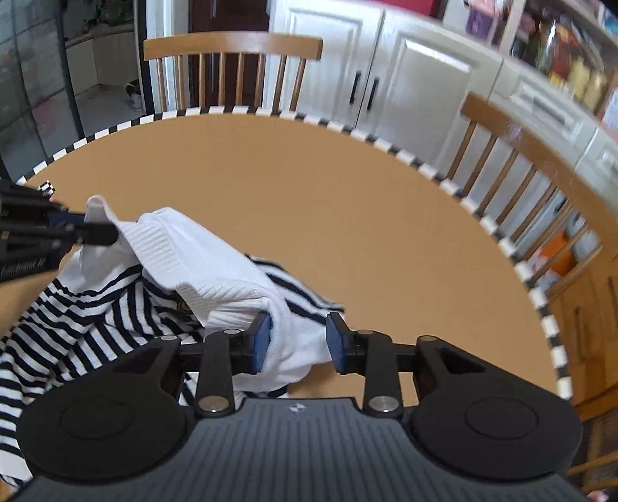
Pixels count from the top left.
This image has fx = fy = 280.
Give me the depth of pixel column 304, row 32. 0.855 m
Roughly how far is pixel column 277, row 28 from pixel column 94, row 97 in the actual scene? 2.618 m
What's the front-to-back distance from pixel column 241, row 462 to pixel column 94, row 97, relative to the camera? 2.188 m
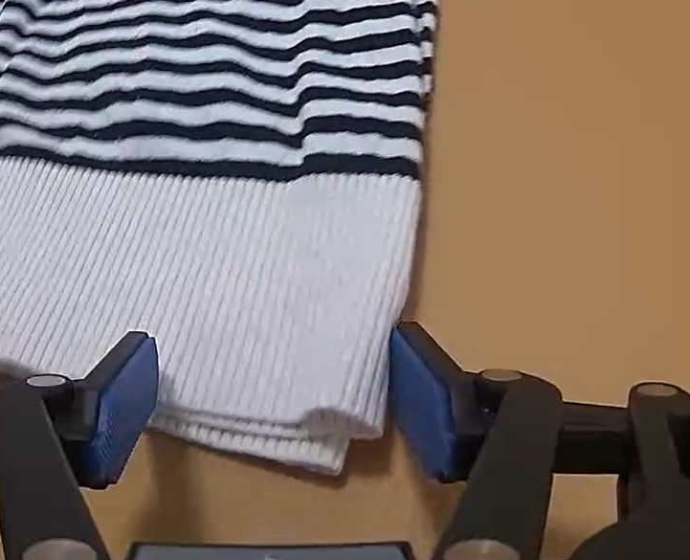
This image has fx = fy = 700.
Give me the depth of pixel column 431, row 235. 0.203 m
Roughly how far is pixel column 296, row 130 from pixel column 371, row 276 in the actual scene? 0.058 m
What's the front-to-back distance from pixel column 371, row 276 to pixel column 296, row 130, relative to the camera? 0.030 m
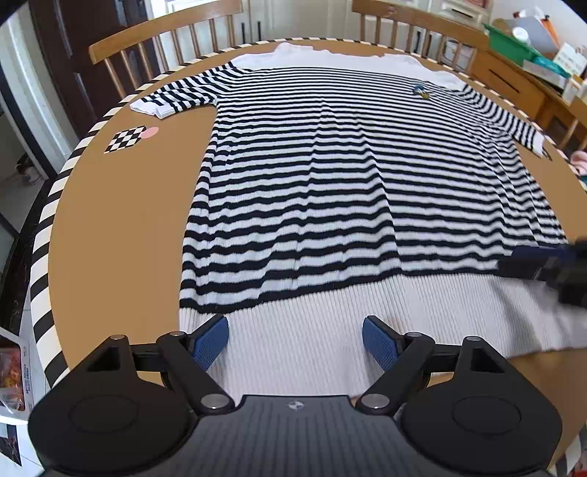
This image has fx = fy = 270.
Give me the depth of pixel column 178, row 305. 0.170 m
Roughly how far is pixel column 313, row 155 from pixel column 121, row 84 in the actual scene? 0.704 m
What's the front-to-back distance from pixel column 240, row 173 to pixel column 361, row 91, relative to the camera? 0.102 m
